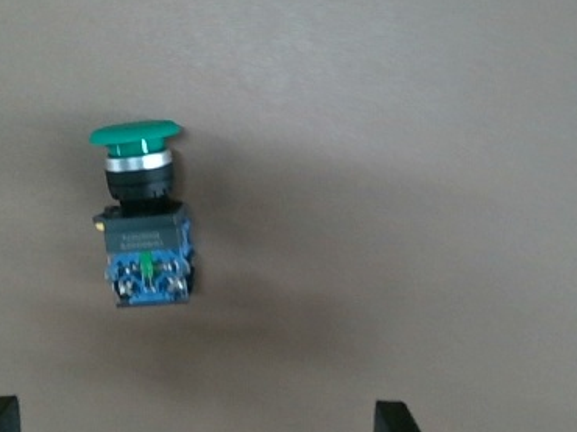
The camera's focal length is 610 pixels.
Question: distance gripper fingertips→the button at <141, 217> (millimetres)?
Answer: That's about 110 millimetres.

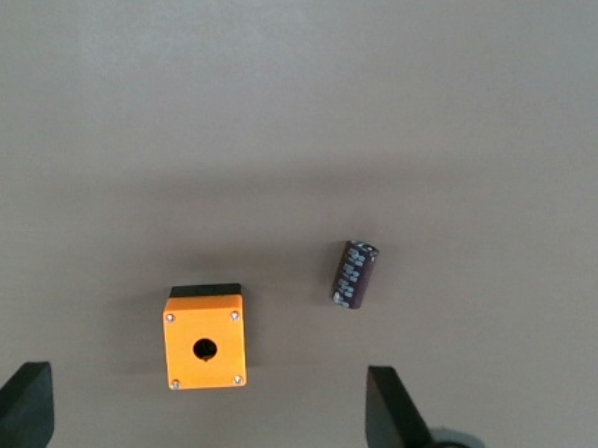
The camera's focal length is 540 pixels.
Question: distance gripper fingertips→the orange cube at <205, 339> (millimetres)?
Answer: That's about 353 millimetres.

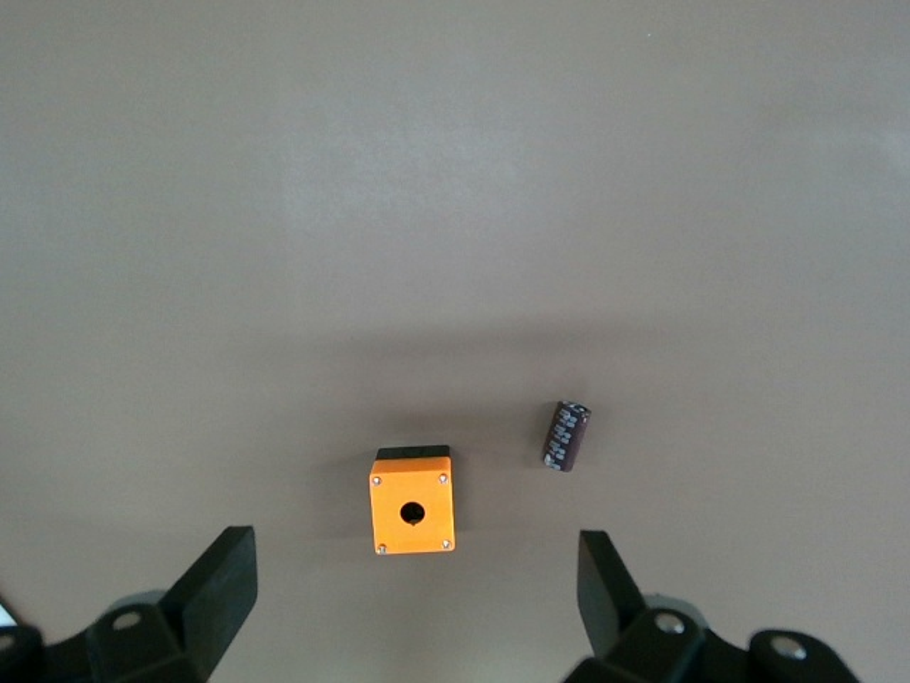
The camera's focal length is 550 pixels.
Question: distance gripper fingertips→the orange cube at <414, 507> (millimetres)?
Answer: That's about 356 millimetres.

